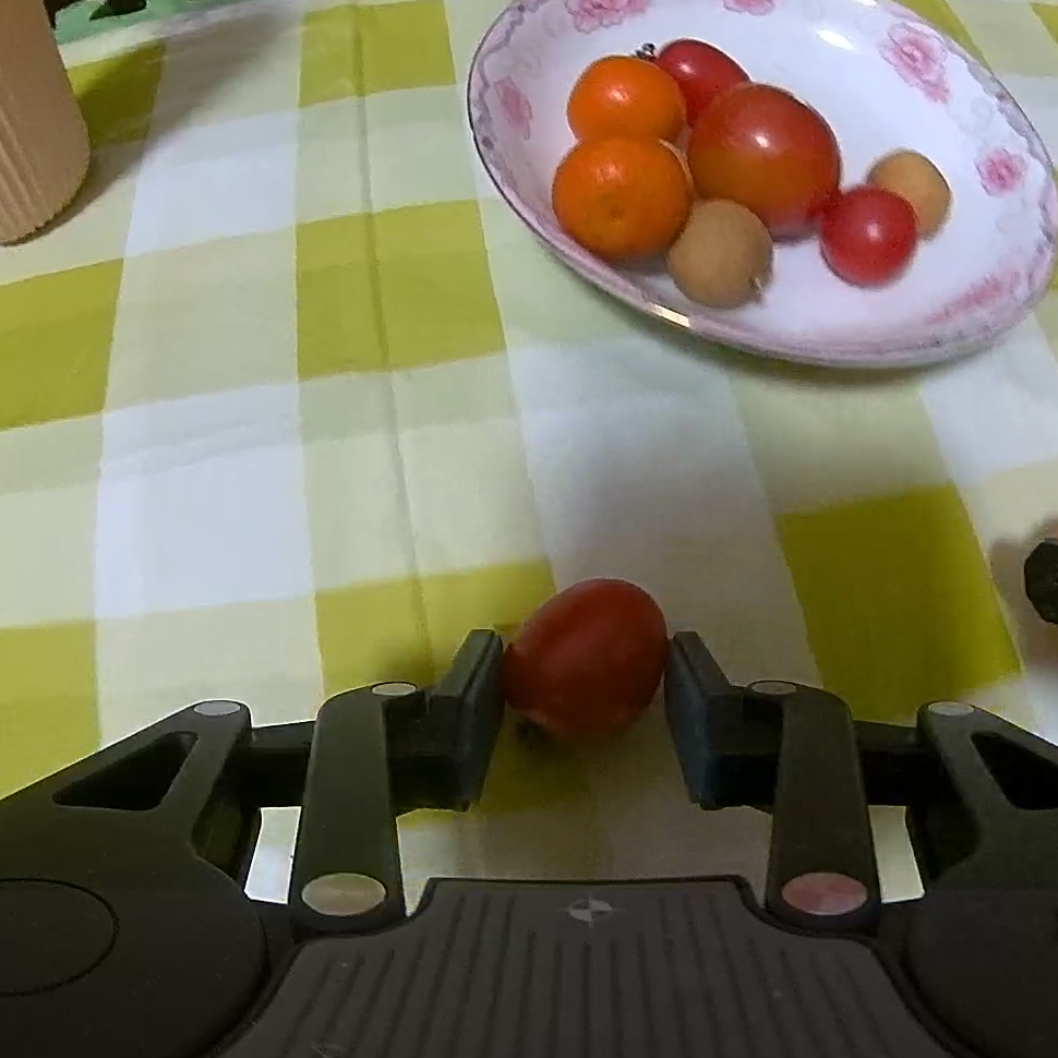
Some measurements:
Prompt: How much jaw opening does the red tomato located at (x=588, y=661) require in centimeters? No need to be exact.
Response: Roughly 3 centimeters.

Prompt: How much jaw opening does the small orange located at (x=624, y=193) require in centimeters? No need to be exact.
Response: Roughly 3 centimeters.

Prompt: checking depth order, the small orange located at (x=624, y=193) or the red tomato located at (x=588, y=661) nearer the camera?
Response: The red tomato.

